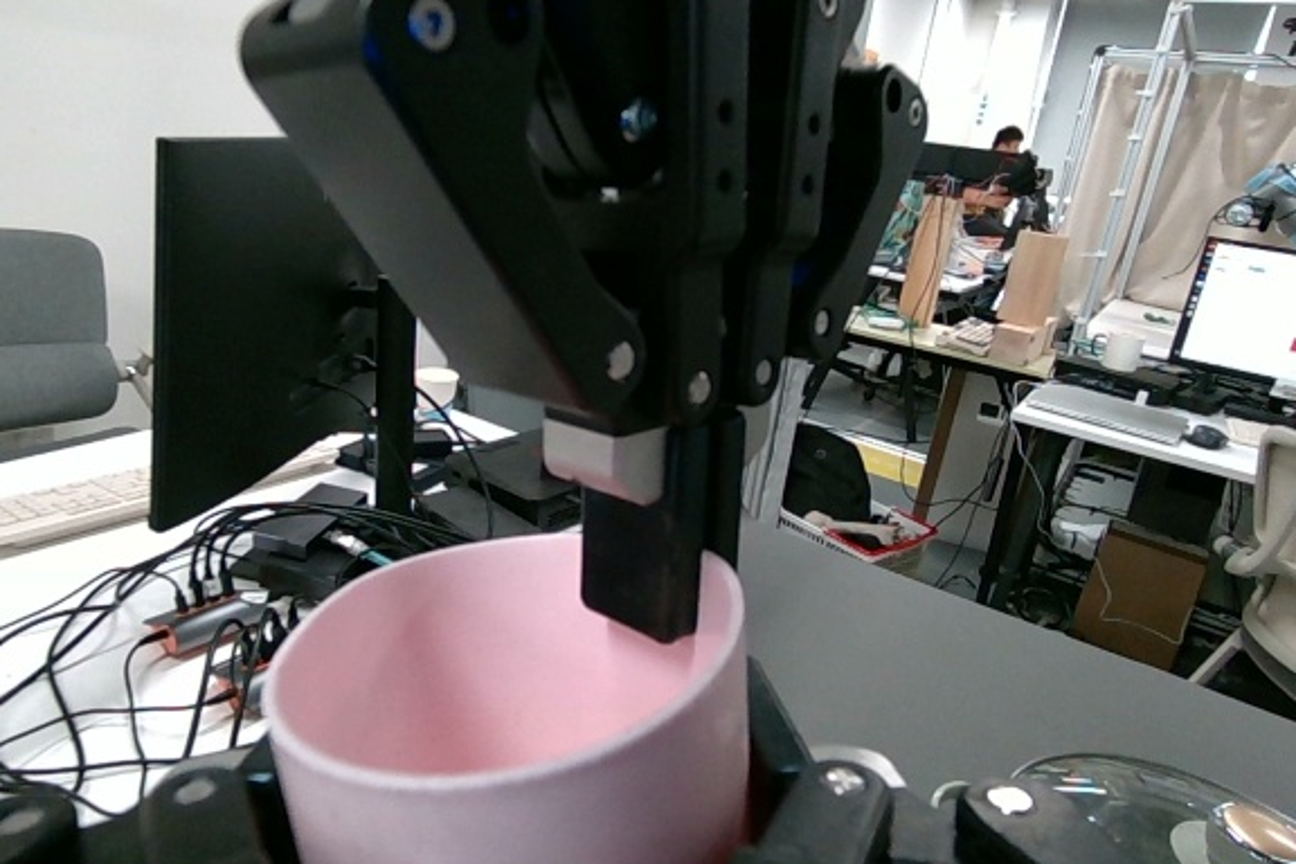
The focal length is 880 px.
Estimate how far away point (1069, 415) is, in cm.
200.4
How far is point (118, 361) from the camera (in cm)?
224.4
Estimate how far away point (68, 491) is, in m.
1.04
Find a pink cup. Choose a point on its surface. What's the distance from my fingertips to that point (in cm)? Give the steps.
Where the fingertips would meet: pixel (546, 730), depth ≈ 16.4 cm
Pink cup: pixel (541, 795), depth ≈ 10.0 cm
Ahead = object depth - fingertip depth = 10.0 - 16.4 = -6.4 cm
Right of the fingertips ≈ 0.3 cm
Down from the fingertips ≈ -1.7 cm
Total distance = √(ahead² + right² + down²) = √((-6.4)² + 0.3² + (-1.7)²) = 6.6 cm
